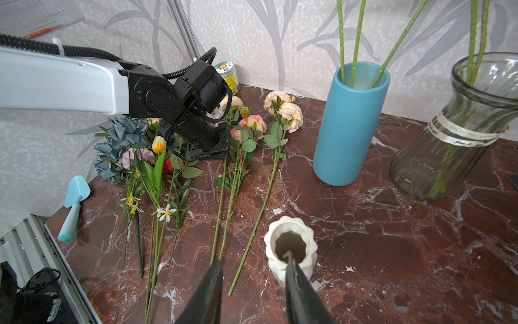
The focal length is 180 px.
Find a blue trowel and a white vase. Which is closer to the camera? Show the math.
Blue trowel: at (78, 192), depth: about 52.3 cm
White vase: at (303, 246), depth: about 20.0 cm
Depths: 20.0 < 52.3
Closer: white vase
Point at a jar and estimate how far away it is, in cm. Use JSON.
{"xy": [225, 68], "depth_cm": 63.1}
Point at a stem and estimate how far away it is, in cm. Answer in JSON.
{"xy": [391, 54], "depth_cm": 24.1}
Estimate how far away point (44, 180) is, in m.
0.528
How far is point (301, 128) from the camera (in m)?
0.528
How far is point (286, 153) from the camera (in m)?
0.484
